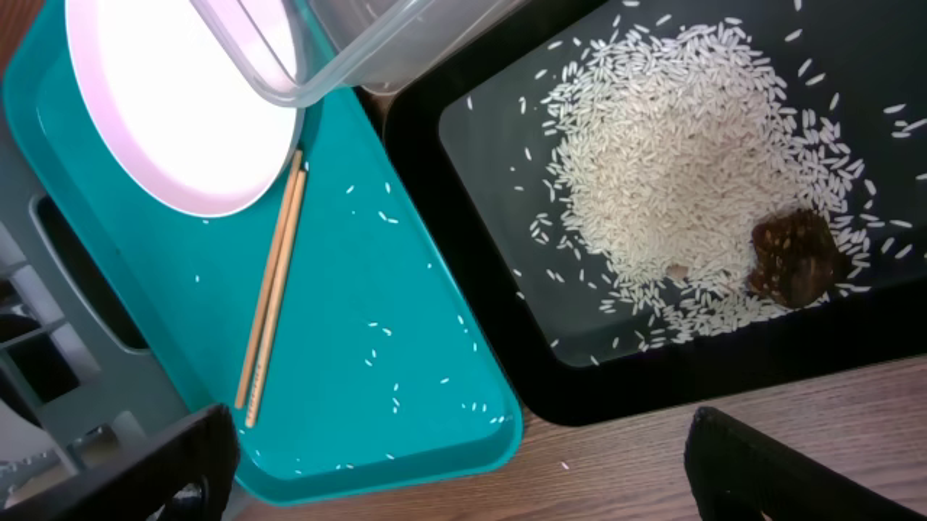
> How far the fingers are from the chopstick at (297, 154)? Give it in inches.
9.4
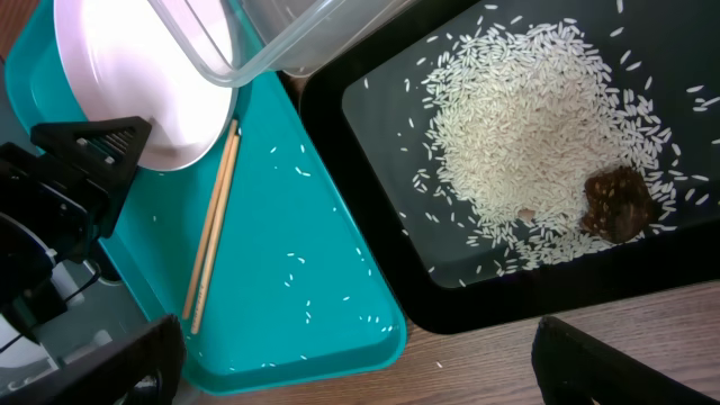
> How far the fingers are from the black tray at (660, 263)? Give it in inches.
8.2
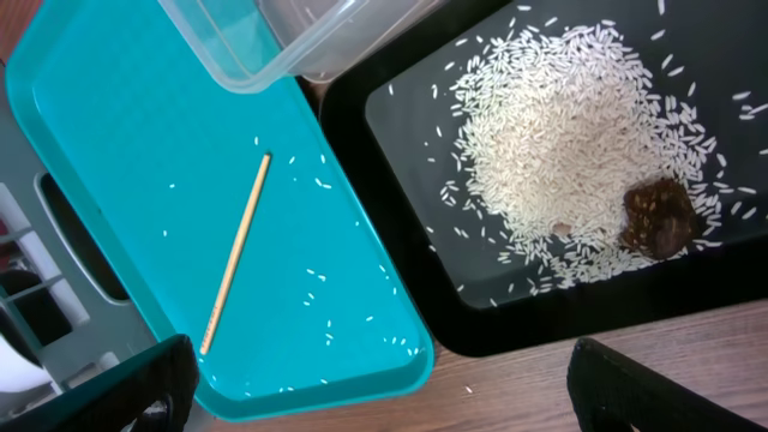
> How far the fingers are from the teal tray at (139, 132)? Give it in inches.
13.4
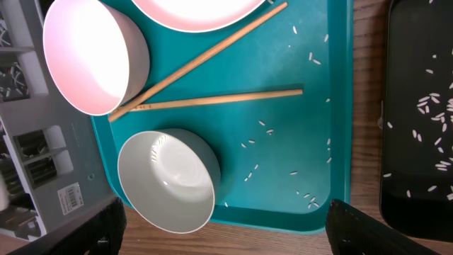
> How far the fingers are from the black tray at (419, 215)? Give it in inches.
8.0
